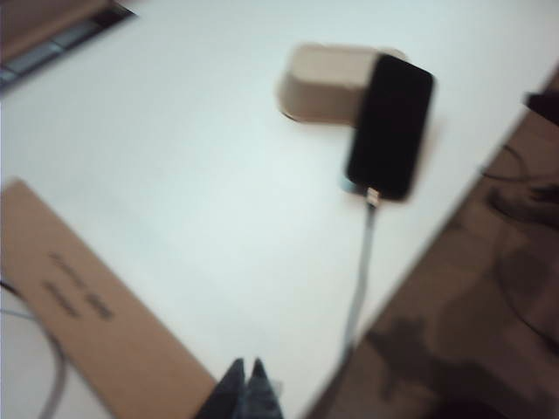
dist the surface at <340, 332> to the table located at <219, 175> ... 0.23 meters
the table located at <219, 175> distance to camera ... 0.49 meters
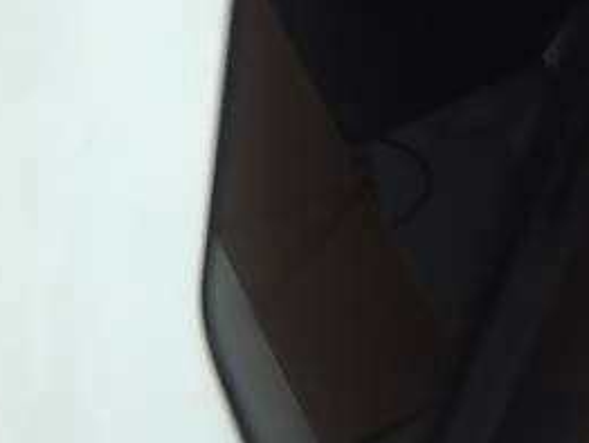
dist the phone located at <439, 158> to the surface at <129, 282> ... 0.15 meters
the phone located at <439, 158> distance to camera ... 0.11 meters
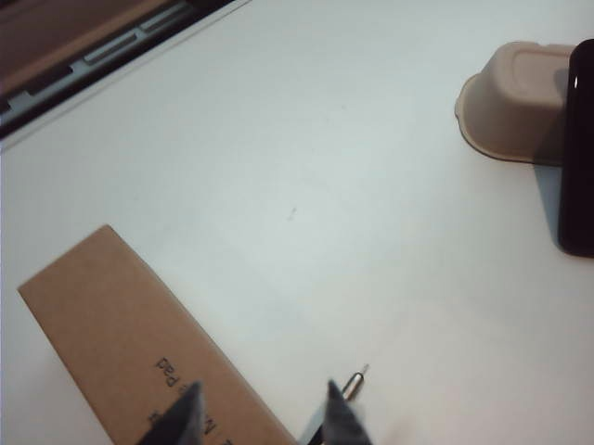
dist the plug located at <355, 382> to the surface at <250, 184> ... 0.19 meters
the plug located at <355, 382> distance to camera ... 0.29 meters
